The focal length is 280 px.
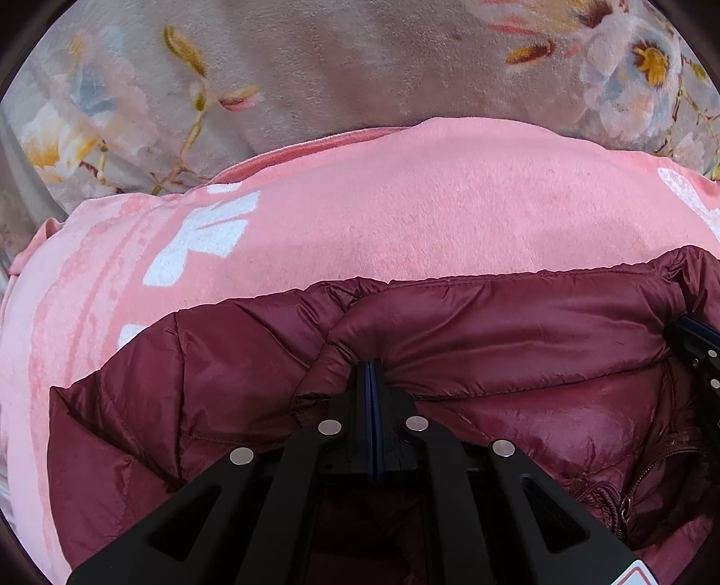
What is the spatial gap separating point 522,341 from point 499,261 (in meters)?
0.05

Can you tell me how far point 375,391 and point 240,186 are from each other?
239mm

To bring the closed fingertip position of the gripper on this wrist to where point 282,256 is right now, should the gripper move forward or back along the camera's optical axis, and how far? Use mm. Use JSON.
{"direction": "forward", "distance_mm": 28}

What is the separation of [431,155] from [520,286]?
0.12 meters

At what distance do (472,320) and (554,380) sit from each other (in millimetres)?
44

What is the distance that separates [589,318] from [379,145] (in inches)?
8.15

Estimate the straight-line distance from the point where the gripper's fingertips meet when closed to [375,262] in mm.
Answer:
58

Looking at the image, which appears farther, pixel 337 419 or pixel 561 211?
pixel 561 211

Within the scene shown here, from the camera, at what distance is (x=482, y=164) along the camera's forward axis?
15.9cm

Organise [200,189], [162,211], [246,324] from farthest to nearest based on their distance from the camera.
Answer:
[200,189] > [162,211] > [246,324]

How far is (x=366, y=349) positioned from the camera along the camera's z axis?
11.4 cm

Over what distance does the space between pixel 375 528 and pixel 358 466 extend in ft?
0.12

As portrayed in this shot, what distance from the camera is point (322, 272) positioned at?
14.7 cm

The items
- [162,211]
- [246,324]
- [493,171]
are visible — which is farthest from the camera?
[162,211]

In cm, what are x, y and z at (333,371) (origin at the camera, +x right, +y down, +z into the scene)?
(-1.1, 2.7, 10.8)

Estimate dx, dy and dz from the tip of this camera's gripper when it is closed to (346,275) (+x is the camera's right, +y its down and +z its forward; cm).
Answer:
(-0.7, -4.8, 1.3)

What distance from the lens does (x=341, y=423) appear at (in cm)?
8.0

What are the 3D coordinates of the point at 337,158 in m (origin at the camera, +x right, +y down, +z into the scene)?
(-0.021, -0.123, 0.216)

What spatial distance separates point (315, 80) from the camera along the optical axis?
17.4cm

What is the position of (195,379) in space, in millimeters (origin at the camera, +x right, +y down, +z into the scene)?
(-72, 34, 103)

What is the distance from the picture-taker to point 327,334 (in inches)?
4.71

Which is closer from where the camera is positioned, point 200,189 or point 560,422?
point 560,422

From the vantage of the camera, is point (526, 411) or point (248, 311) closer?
point (526, 411)

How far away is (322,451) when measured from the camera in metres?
0.07

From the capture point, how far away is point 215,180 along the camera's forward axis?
0.854ft

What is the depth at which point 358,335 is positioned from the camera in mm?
115

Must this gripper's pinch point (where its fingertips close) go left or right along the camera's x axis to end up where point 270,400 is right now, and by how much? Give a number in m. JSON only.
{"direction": "left", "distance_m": 0.035}
